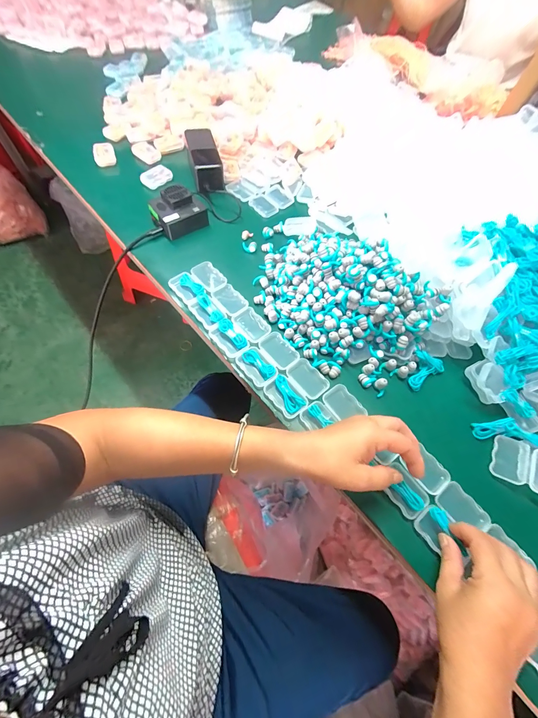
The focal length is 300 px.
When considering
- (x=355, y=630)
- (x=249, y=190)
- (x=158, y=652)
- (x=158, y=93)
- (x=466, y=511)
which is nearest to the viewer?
(x=158, y=652)

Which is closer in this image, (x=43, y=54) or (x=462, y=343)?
(x=462, y=343)

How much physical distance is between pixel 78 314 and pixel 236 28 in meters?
1.157

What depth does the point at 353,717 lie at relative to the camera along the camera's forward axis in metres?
0.748

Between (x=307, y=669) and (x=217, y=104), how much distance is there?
1.050 meters

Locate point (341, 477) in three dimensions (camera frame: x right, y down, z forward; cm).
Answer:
(6.4, 10.4, 26.3)

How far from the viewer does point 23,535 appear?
0.222 meters

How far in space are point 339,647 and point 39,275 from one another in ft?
5.791

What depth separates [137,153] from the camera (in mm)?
602

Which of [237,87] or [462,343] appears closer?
[462,343]

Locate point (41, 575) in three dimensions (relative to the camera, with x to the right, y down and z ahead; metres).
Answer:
(-0.156, 0.149, 0.205)

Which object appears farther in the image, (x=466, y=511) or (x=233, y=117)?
(x=233, y=117)

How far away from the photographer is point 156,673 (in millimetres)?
240

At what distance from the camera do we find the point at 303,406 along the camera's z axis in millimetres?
377

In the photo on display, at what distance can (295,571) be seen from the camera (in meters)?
0.546

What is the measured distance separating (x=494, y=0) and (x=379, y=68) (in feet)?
1.416

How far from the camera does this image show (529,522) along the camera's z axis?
1.169 feet

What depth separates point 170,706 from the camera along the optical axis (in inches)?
9.18

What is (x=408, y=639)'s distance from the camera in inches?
31.00

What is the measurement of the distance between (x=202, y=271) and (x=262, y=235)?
132 mm

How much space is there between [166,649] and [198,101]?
3.037ft

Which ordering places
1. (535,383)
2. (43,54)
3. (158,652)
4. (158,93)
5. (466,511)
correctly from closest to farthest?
(158,652)
(466,511)
(535,383)
(158,93)
(43,54)

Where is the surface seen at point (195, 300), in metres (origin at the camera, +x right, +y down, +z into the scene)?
(-0.108, -0.086, 0.440)
